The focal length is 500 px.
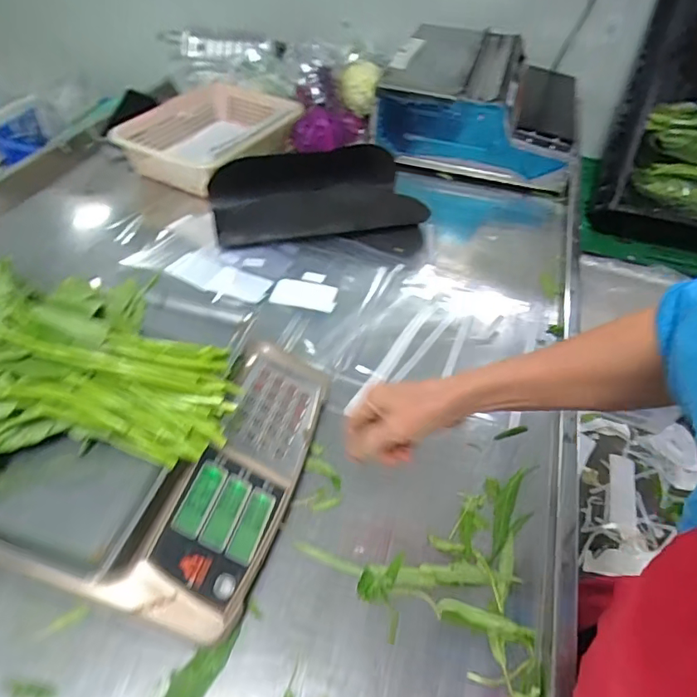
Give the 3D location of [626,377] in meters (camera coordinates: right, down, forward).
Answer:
(0.223, 0.023, 0.397)

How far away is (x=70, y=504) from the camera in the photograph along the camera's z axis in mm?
444

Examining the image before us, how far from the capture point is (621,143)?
47.88 inches

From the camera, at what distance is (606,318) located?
4.102ft

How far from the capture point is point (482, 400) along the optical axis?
42.9 cm

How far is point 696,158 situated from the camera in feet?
3.392

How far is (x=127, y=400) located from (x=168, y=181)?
2.078 ft

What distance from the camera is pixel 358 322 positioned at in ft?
2.538

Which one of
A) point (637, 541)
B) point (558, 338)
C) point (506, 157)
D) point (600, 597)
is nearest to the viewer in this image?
point (600, 597)

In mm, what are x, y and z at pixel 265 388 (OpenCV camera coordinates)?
(-99, 48, 594)

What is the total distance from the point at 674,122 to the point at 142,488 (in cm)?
123.1

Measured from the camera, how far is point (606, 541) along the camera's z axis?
1337 millimetres

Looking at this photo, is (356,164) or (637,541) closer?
(356,164)

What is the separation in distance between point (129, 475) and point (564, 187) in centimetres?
99.5

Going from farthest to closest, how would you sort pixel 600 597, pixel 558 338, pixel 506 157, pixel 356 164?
pixel 506 157, pixel 356 164, pixel 558 338, pixel 600 597

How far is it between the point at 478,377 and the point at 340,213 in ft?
1.757

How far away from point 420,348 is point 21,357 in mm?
499

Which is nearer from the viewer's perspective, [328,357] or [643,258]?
[328,357]

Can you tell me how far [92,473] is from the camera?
0.460 metres

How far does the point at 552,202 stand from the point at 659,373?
29.95 inches

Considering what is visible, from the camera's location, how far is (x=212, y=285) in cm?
79.6

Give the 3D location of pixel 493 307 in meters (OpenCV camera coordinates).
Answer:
(0.235, -0.067, 0.803)
